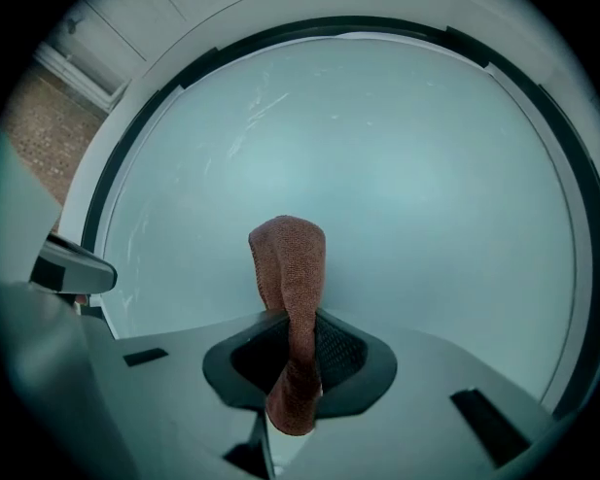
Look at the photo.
which nearer the point at column 263, row 259 vs the point at column 359, row 338:
the point at column 359, row 338
est. distance the point at column 273, row 248 to the cloth at column 291, row 274:
3 centimeters
additional distance the point at column 211, row 265 beyond the point at column 421, row 309:
6 centimeters
nearer the camera, the point at column 219, row 128 or the cloth at column 291, row 274:
the cloth at column 291, row 274
the point at column 307, row 154-the point at column 273, row 248 closer to camera:
the point at column 273, row 248
direct distance the point at column 307, row 154–the point at column 211, row 265:
18 centimeters
distance between the point at column 421, row 309 and the point at column 359, row 338:
9 centimeters
point-to-point distance the point at column 219, row 128–the point at column 263, row 259:
30 centimeters
